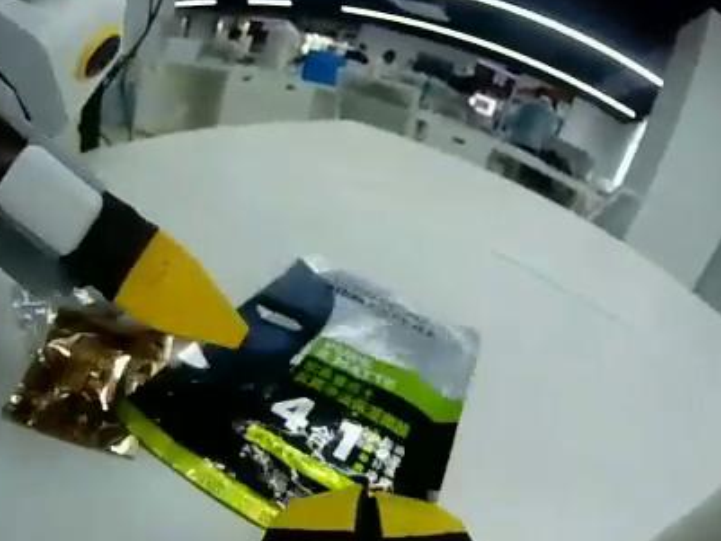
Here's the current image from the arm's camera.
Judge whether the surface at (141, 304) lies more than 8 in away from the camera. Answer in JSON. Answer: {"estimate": false}
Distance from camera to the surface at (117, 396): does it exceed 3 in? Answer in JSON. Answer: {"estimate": true}
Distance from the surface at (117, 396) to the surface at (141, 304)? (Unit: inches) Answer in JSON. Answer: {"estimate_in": 2.2}
